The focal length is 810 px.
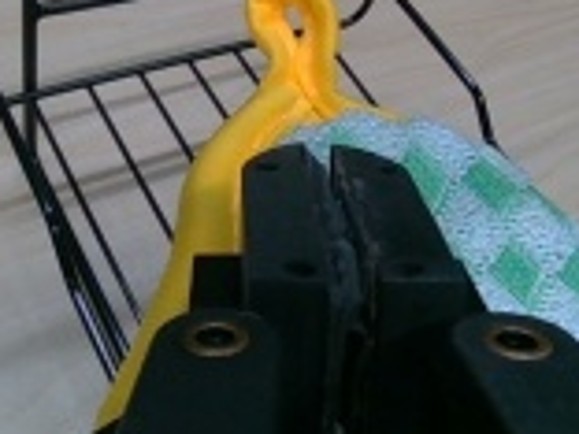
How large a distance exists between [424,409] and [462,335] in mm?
12

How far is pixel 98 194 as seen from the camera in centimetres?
26.4

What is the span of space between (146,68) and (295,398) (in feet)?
0.609

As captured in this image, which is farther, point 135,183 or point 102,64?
point 102,64

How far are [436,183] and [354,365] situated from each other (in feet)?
0.191

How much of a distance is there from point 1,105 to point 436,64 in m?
0.201

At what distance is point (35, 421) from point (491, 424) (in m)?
0.178

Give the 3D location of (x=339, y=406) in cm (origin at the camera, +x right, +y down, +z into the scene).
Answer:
(0.5, 2.0, 8.9)

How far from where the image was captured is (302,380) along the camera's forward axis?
0.279ft

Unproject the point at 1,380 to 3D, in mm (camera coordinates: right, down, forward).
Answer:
(-80, 45, 221)

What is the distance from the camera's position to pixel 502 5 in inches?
15.01

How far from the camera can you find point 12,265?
24.2 centimetres

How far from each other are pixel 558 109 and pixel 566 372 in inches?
11.70

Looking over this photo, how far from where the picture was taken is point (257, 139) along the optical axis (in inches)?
5.76

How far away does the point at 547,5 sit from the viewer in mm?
390

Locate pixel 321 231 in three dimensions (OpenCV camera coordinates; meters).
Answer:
(0.003, 0.002, 0.092)

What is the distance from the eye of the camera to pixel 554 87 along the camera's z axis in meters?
0.355

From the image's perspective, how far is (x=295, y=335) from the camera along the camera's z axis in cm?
8.4

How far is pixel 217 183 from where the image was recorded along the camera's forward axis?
0.451 ft
